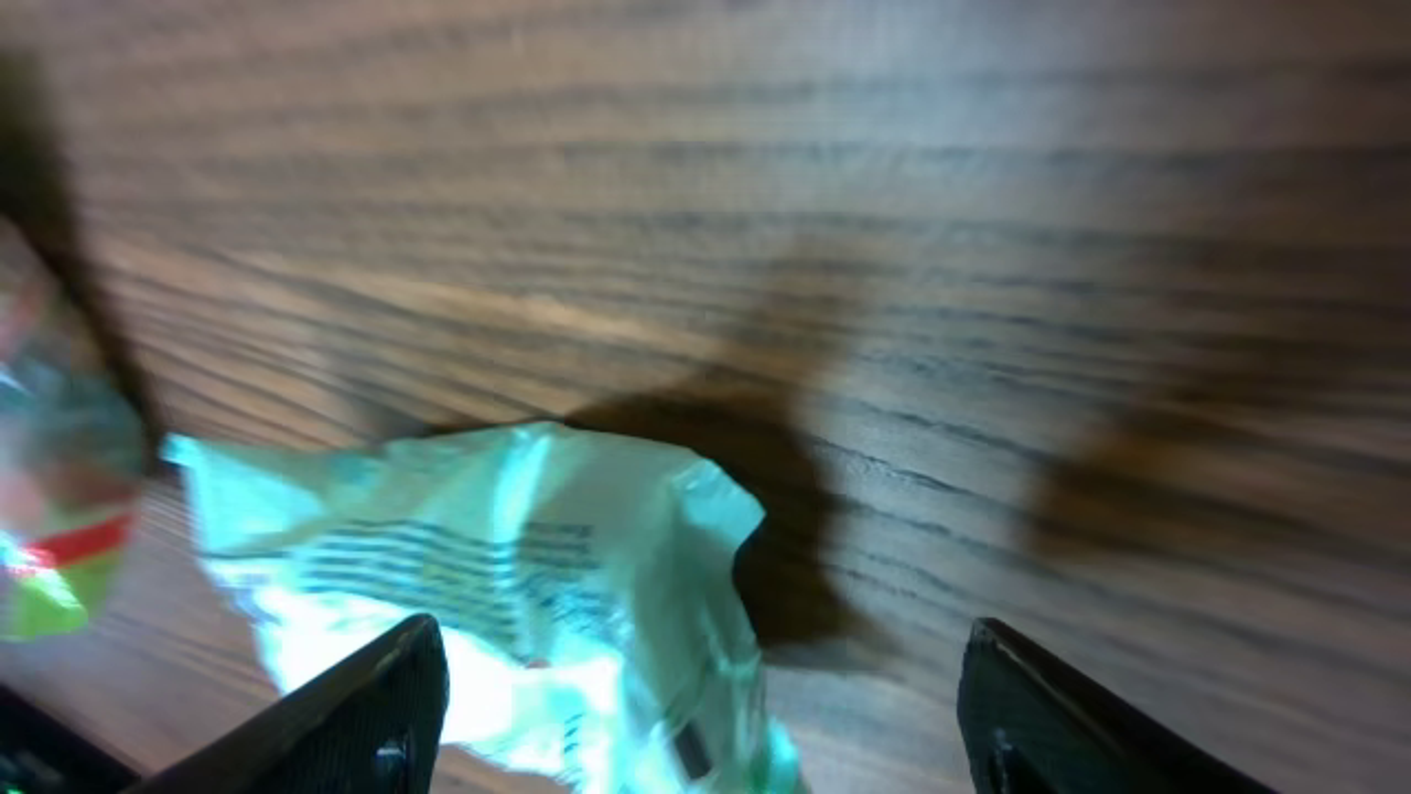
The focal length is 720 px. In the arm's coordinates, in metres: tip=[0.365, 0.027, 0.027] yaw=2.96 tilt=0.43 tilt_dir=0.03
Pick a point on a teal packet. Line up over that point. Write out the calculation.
Teal packet: pixel (552, 532)
Where the gripper would land: (779, 513)
Error right in the image: about -0.028 m
Error up in the image: about 0.005 m, ignoring height (the point only appears below the landing spot because of the viewpoint)
Image right, in the arm's axes = (cos(yaw), sin(yaw)) = (cos(2.96), sin(2.96)) = (-0.984, 0.181)
Image up, in the arm's axes = (-sin(yaw), cos(yaw)) = (-0.181, -0.984)
Move = error right * image right + error up * image up = -0.028 * (-0.984, 0.181) + 0.005 * (-0.181, -0.984) = (0.027, -0.010) m
Goal = tip + move = (0.365, 0.027) + (0.027, -0.010) = (0.392, 0.017) m
Length of the move = sqrt(0.027^2 + (-0.010)^2) = 0.029 m
Lined up before the move (within 0.02 m)? 0.029 >= 0.02, so no
